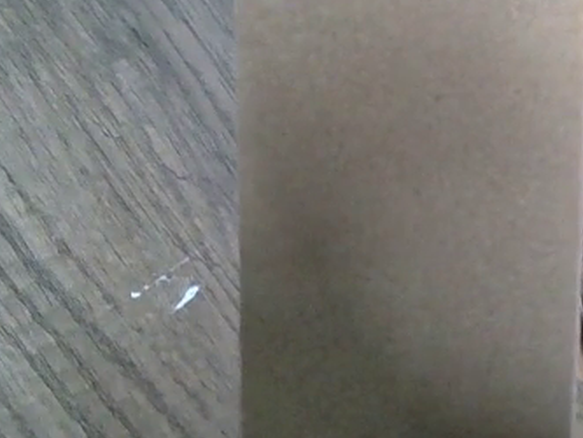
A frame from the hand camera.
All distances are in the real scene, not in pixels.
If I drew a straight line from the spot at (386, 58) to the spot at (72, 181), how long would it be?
7.5 in

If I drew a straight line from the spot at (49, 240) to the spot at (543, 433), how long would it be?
7.5 in

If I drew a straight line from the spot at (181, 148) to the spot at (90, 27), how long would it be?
2.0 in

